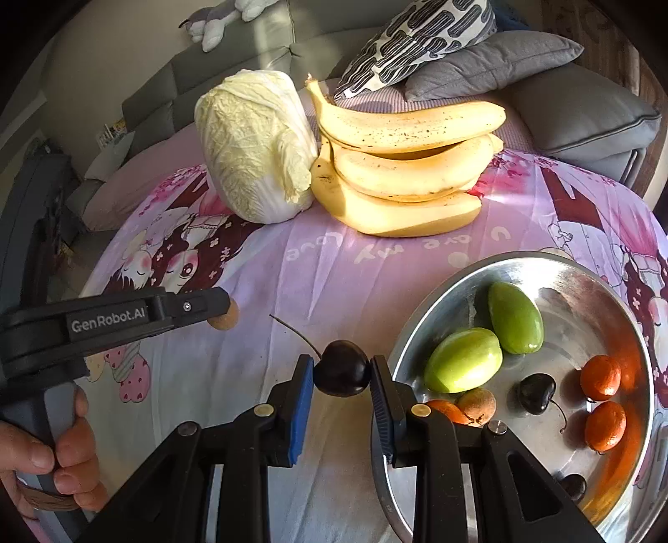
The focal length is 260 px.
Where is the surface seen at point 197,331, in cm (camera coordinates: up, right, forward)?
(-3.6, -14.3, 22.8)

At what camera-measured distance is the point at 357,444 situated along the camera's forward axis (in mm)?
150

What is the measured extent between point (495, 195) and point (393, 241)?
13.8cm

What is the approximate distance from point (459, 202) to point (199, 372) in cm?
28.8

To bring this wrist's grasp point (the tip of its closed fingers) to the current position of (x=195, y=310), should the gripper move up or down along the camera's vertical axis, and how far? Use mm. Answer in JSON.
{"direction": "up", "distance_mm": 27}

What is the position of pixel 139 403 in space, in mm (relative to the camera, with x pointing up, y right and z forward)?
(-118, -217, 197)

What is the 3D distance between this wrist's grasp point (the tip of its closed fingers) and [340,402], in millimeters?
55

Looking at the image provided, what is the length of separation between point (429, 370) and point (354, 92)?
547 mm

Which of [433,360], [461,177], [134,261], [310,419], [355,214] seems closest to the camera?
[433,360]

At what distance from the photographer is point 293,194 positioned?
19.0 cm

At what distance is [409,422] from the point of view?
0.077 m

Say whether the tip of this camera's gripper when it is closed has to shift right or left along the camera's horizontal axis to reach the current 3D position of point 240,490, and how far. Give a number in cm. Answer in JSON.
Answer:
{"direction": "left", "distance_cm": 2.5}

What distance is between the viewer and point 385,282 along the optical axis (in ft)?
0.684

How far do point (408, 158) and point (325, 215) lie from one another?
104 mm

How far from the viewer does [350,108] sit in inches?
16.24

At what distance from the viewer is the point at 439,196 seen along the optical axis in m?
0.204

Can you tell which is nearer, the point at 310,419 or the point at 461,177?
the point at 310,419

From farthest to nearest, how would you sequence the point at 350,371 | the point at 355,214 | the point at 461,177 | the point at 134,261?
the point at 134,261
the point at 355,214
the point at 461,177
the point at 350,371

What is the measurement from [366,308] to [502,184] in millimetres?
227

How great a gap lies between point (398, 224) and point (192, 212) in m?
0.317

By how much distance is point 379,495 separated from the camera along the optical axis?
0.106 meters

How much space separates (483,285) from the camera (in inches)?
6.54

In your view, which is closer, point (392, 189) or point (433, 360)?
point (433, 360)

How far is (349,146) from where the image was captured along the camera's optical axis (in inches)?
7.84

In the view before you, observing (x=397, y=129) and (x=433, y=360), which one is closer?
(x=433, y=360)

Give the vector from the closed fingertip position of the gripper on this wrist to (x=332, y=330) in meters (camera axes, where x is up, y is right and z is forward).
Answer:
(0.009, -0.006, 0.068)

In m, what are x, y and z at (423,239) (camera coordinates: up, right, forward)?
(0.052, 0.079, 0.228)
